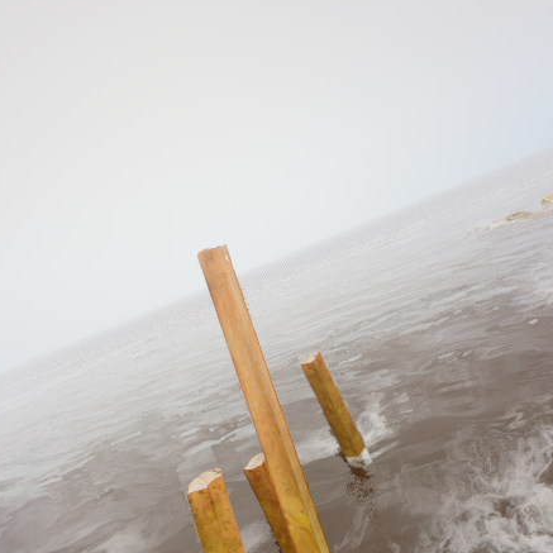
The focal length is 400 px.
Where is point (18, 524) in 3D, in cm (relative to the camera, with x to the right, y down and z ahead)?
(-967, 920, 1680)

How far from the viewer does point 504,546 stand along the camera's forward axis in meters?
6.87

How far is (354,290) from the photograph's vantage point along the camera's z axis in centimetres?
3765

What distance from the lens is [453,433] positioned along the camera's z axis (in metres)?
10.3

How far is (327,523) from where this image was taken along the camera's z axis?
363 inches

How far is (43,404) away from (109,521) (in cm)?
4364

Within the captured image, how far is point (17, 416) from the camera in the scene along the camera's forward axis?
162 feet

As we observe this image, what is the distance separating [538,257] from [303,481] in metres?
22.5

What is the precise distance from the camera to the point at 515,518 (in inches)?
286

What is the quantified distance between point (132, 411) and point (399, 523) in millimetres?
22451

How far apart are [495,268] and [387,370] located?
41.1ft

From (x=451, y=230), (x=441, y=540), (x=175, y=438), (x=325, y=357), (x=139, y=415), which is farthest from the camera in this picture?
(x=451, y=230)

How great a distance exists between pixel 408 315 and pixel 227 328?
18.6 metres

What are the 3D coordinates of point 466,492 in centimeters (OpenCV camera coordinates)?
(370, 415, 828)

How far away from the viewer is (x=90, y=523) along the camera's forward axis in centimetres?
1421

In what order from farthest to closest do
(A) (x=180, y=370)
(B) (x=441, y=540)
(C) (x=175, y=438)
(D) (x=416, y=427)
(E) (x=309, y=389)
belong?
(A) (x=180, y=370), (C) (x=175, y=438), (E) (x=309, y=389), (D) (x=416, y=427), (B) (x=441, y=540)

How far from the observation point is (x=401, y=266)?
132 ft

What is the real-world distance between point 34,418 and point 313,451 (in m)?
39.8

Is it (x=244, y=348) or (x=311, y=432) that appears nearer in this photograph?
(x=244, y=348)

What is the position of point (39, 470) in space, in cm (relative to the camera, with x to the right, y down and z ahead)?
(-1233, 998, 2301)

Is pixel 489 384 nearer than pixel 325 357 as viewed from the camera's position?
Yes

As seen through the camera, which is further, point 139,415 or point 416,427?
point 139,415

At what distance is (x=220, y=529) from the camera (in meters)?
4.69
